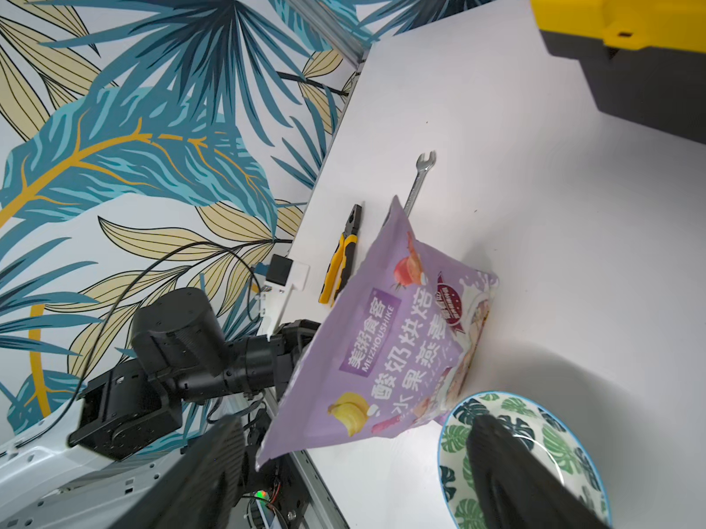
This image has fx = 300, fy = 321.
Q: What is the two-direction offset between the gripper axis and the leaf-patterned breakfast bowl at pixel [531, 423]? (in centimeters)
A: 15.1 cm to the right; 14.4 cm down
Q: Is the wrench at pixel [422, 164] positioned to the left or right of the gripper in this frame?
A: Right
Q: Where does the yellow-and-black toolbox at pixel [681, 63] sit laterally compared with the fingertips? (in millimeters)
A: 188 mm to the right
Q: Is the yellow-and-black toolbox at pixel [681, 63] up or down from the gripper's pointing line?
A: Up
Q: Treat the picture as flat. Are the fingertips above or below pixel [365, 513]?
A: Above
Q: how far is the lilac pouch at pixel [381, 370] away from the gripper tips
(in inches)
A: Approx. 4.6 in
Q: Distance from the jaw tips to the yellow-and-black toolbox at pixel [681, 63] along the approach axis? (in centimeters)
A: Approx. 14.0 cm
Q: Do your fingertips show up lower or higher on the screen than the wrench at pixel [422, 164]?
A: Lower
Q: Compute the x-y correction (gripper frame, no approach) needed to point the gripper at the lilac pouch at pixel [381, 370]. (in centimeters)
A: 1.7 cm to the right; 7.0 cm down
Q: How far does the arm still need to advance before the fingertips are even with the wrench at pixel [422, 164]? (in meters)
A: Approx. 0.402 m
